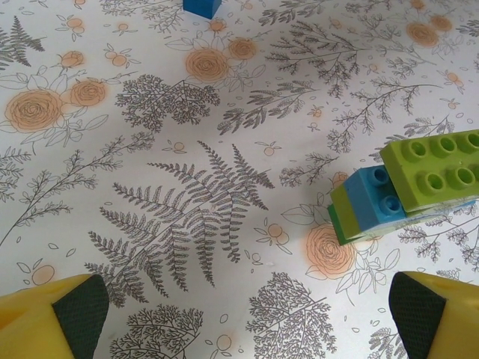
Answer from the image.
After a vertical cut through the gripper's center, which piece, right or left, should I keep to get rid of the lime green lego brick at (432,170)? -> Left
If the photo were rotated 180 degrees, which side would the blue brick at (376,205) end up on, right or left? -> Left
